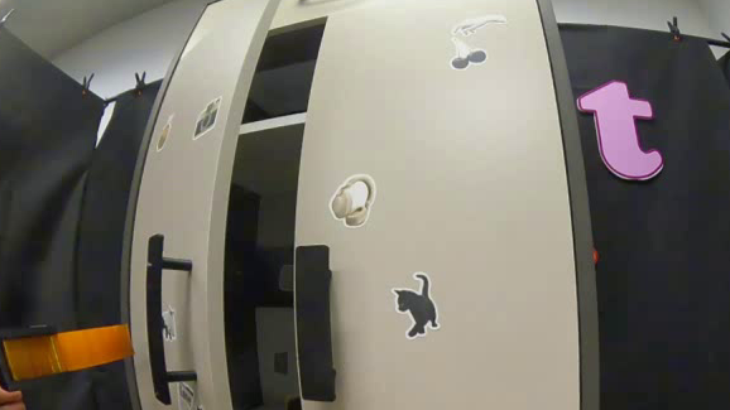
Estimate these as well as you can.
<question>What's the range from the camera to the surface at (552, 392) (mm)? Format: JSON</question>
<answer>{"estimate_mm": 277}</answer>
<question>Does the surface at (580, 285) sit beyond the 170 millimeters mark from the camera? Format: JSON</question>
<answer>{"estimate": true}</answer>
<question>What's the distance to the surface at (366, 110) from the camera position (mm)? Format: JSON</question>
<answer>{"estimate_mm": 412}</answer>
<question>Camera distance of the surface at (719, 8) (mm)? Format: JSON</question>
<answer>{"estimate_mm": 1085}</answer>
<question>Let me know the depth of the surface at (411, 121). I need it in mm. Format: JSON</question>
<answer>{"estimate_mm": 393}</answer>
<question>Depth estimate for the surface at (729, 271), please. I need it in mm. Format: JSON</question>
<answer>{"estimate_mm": 570}</answer>
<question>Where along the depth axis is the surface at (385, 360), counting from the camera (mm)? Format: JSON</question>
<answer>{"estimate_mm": 330}</answer>
